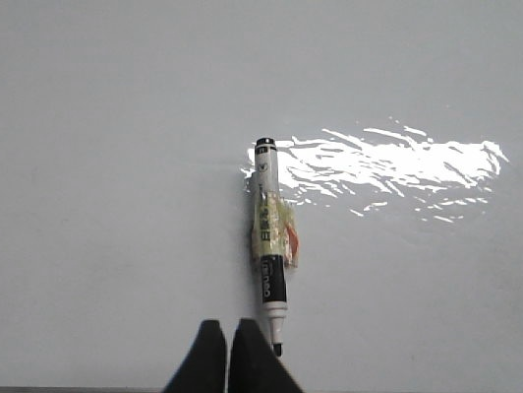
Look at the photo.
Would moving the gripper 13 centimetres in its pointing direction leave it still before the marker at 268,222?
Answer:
Yes.
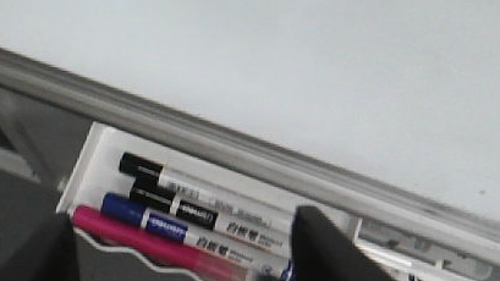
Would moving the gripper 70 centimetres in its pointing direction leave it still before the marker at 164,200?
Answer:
No.
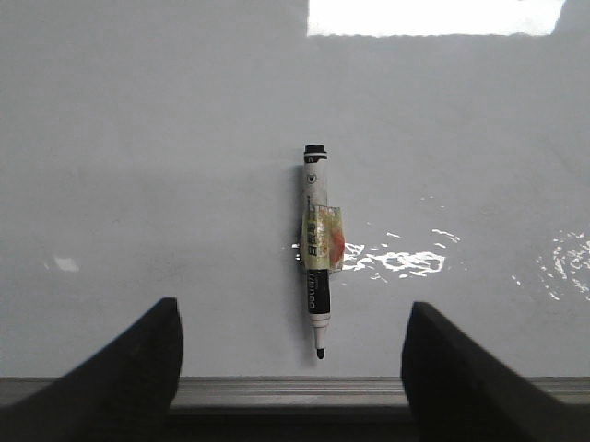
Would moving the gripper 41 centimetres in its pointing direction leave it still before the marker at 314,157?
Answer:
No.
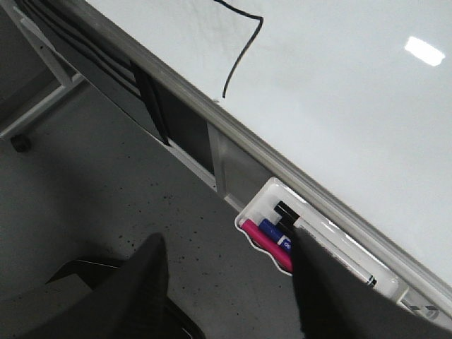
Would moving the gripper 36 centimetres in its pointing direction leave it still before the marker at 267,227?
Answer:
No.
